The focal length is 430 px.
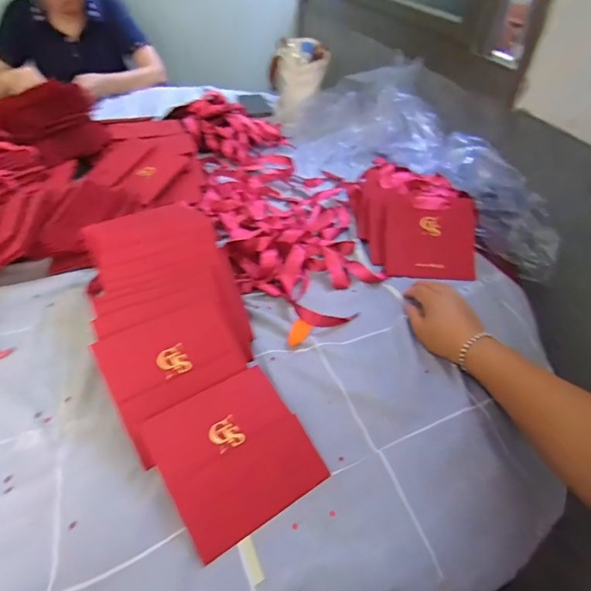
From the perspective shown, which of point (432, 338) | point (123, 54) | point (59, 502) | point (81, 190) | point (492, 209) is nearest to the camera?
point (59, 502)

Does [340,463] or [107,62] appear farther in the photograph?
[107,62]

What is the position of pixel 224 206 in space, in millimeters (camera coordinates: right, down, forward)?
(-123, -156, 751)

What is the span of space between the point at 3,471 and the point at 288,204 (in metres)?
0.598

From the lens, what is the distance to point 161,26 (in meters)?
1.736

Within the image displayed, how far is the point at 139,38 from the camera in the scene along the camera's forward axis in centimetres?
137.1

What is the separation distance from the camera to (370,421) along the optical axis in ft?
1.560

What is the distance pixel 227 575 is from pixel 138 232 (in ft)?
1.233

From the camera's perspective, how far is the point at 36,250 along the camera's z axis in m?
0.581

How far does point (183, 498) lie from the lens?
0.392m

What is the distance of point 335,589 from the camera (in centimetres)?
36.7

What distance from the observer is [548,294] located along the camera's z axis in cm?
72.0

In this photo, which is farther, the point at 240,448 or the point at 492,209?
the point at 492,209

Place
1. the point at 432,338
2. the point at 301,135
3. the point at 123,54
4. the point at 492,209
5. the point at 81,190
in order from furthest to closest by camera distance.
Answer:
the point at 123,54, the point at 301,135, the point at 492,209, the point at 81,190, the point at 432,338

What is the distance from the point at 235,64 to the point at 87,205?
1.462 meters

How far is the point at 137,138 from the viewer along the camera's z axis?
2.817 ft

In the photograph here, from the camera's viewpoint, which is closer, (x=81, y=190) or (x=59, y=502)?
(x=59, y=502)

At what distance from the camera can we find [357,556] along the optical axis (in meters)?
0.379

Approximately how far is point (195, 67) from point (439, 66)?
4.022 ft

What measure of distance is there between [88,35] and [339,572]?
1592 mm

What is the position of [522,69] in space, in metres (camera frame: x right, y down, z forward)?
(0.397, -0.395, 0.753)

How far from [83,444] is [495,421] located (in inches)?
18.00

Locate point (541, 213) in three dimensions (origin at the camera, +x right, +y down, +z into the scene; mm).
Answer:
(412, -137, 724)
